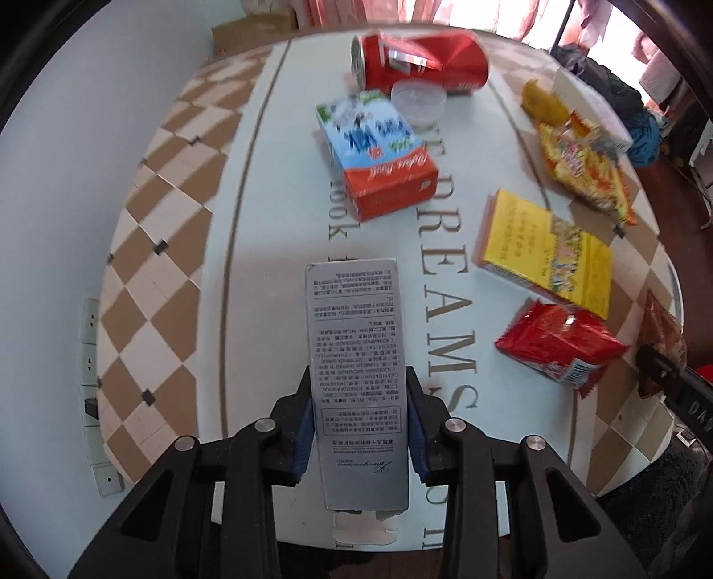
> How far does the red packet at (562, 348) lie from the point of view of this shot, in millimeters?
122 mm
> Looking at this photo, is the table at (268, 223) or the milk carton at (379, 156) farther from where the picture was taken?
the table
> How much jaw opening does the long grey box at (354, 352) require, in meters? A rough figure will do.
0.03 m
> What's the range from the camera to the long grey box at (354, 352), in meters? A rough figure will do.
0.09 m
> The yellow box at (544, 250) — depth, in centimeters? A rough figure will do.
14 cm
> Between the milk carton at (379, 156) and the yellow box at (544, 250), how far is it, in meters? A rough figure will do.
0.12 m
